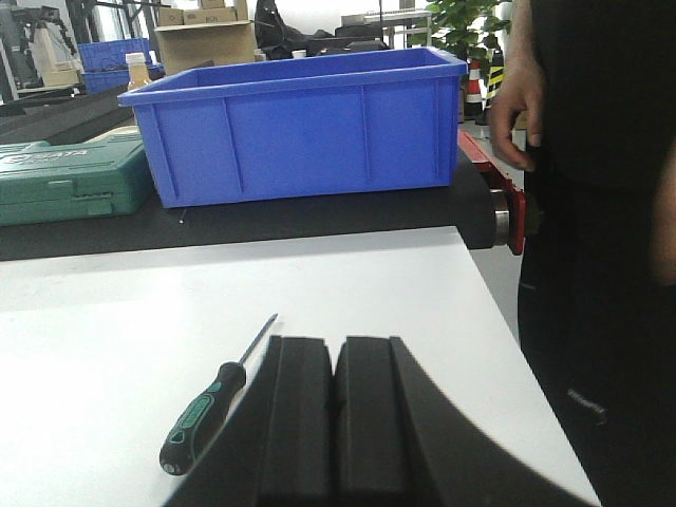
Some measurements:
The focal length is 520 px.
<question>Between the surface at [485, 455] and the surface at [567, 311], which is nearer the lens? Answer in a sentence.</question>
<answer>I'd say the surface at [485, 455].</answer>
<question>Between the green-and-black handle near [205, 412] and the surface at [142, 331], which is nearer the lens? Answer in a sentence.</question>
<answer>I'd say the green-and-black handle near [205, 412].</answer>
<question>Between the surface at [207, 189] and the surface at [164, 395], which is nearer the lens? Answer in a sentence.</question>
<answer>I'd say the surface at [164, 395].</answer>
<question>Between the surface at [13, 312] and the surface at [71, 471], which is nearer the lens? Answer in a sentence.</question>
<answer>I'd say the surface at [71, 471].</answer>
